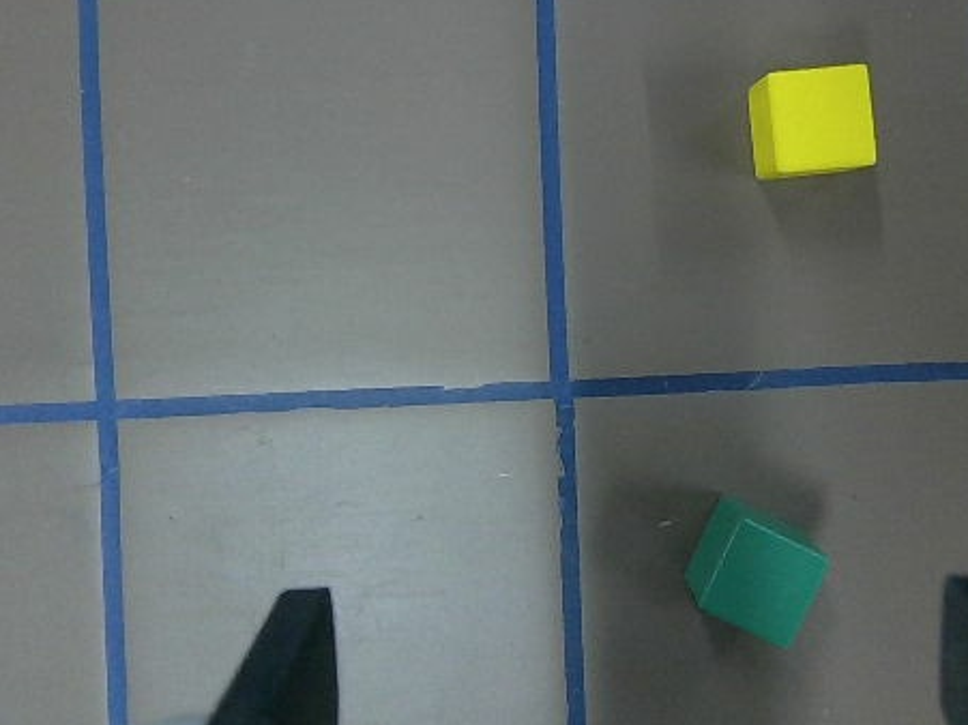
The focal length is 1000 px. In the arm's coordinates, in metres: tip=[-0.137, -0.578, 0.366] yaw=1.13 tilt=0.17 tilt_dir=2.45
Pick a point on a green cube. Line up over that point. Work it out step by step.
Green cube: pixel (754, 575)
Going straight down, the gripper lands at: (554, 390)
Offset right in the picture ≈ 0.093 m
Offset up in the picture ≈ -0.087 m
Picture right, in the arm's axes = (cos(yaw), sin(yaw)) = (cos(1.13), sin(1.13)) = (0.427, 0.904)
Picture up, in the arm's axes = (-sin(yaw), cos(yaw)) = (-0.904, 0.427)
Move = offset right × picture right + offset up × picture up = 0.093 × (0.427, 0.904) + (-0.087) × (-0.904, 0.427) = (0.118, 0.047) m
Target = tip + move = (-0.137, -0.578) + (0.118, 0.047) = (-0.019, -0.531) m
Distance to move = √(0.118² + 0.047²) = 0.127 m
Already lined up (within 0.02 m)? 0.127 ≥ 0.02, so no
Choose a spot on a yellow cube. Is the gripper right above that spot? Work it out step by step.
Yellow cube: pixel (812, 114)
Going straight down, the gripper lands at: (554, 390)
Offset right in the picture ≈ 0.125 m
Offset up in the picture ≈ 0.135 m
Picture right, in the arm's axes = (cos(yaw), sin(yaw)) = (cos(1.13), sin(1.13)) = (0.427, 0.904)
Picture up, in the arm's axes = (-sin(yaw), cos(yaw)) = (-0.904, 0.427)
Move = offset right × picture right + offset up × picture up = 0.125 × (0.427, 0.904) + 0.135 × (-0.904, 0.427) = (-0.069, 0.171) m
Target = tip + move = (-0.137, -0.578) + (-0.069, 0.171) = (-0.206, -0.407) m
Distance to move = √((-0.069)² + 0.171²) = 0.184 m
Lined up (within 0.02 m)? 0.184 ≥ 0.02, so no
